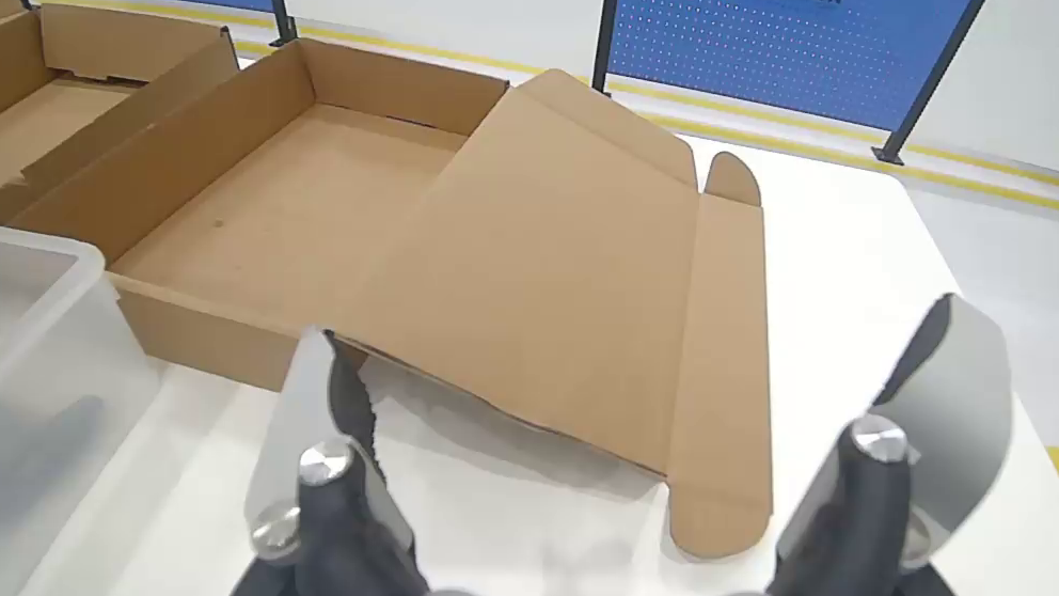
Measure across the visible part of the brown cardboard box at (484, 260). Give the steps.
Actual size ≈ 48.3 cm
Endpoints: (143, 133), (766, 365)
Size in pixels = √((766 - 143)² + (365 - 133)²) = 665 px
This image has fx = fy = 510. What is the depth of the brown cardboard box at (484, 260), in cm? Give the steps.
Distance from the camera = focal length × actual size / size in pixels = 510 × 48.3 / 665 = 37.0 cm
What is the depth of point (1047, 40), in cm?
205.6
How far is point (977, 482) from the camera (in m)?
0.08
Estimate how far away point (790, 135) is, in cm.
242.0
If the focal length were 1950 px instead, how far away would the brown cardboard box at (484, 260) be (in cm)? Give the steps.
Distance from the camera = focal length × actual size / size in pixels = 1950 × 48.3 / 665 = 141.6 cm
